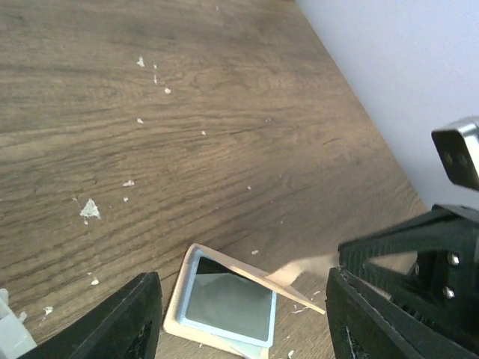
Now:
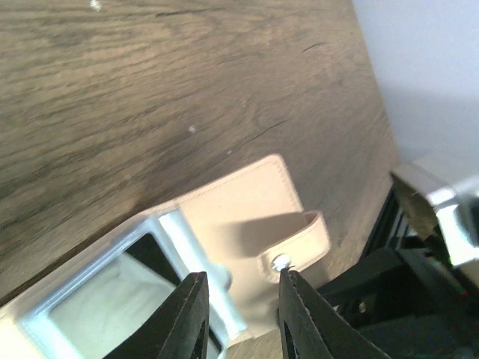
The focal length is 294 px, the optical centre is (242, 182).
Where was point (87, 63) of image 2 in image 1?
[200, 157]
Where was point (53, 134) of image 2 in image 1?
[186, 185]
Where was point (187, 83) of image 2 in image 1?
[246, 164]
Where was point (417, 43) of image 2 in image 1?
[424, 130]
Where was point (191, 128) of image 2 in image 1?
[248, 187]
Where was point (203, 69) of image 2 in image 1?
[254, 157]
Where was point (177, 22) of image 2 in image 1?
[240, 136]
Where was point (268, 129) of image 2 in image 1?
[298, 191]
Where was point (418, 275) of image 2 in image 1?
moved
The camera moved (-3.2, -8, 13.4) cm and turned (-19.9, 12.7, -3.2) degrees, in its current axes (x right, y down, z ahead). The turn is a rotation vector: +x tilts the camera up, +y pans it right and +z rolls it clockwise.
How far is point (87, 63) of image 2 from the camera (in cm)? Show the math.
Match in image 1: (200, 157)
Lens distortion: small
Corrected for the turn = (200, 157) rotated by (19.9, -12.7, 3.2) degrees = (126, 36)
Disparity in x = 126 - 87 = 39 px
Pixels from centre = 126 - 242 = -116 px
Depth = (focal length * move right - pixels from centre * move ahead) / disparity = (294 * (-3.2) - (-116) * 13.4) / 39 = (-940.8 - (-1554.4)) / 39 = 613.6 / 39 = 15.7 cm
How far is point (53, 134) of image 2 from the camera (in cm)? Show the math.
Match in image 1: (186, 185)
Lens distortion: small
Corrected for the turn = (186, 185) rotated by (19.9, -12.7, 3.2) degrees = (110, 69)
Disparity in y = 69 - 134 = -65 px
Pixels from centre = 69 - 182 = -113 px
Depth = (focal length * move down - pixels from centre * move ahead) / disparity = (294 * (-8) - (-113) * 13.4) / (-65) = (-2352 - (-1514.2)) / (-65) = -837.8 / (-65) = 12.9 cm
